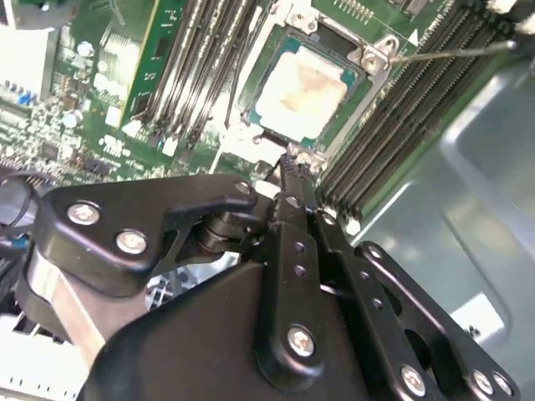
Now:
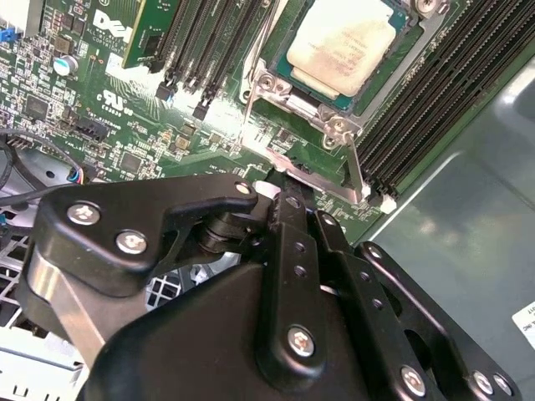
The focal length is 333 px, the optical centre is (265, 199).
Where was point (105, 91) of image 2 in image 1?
[106, 136]
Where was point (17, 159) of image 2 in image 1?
[34, 192]
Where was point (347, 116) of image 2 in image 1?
[313, 153]
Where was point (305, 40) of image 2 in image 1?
[271, 95]
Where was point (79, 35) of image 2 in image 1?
[83, 94]
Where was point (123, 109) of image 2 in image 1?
[121, 150]
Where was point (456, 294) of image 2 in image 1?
hidden
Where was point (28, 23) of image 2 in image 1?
[41, 87]
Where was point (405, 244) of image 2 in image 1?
hidden
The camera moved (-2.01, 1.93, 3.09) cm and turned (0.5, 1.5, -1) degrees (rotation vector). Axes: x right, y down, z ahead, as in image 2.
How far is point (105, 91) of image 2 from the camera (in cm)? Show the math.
In image 1: (106, 136)
Lens distortion: small
Corrected for the turn = (106, 136) rotated by (-0.5, -1.5, 1) degrees = (97, 135)
Disparity in y = 135 − 91 = 44 px
Pixels from centre = 135 − 199 = -64 px
Depth = (focal length × move down − pixels from centre × move ahead) ÷ disparity = (333 × 1.93 − (-64) × 3.09) ÷ 44 = (642.69 − (-197.76)) ÷ 44 = 840.45 ÷ 44 = 19.1 cm
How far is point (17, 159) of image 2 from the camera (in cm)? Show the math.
In image 1: (34, 192)
Lens distortion: small
Corrected for the turn = (34, 192) rotated by (-0.5, -1.5, 1) degrees = (21, 191)
Disparity in y = 191 − 159 = 32 px
Pixels from centre = 191 − 199 = -8 px
Depth = (focal length × move down − pixels from centre × move ahead) ÷ disparity = (333 × 1.93 − (-8) × 3.09) ÷ 32 = (642.69 − (-24.72)) ÷ 32 = 667.41 ÷ 32 = 20.9 cm
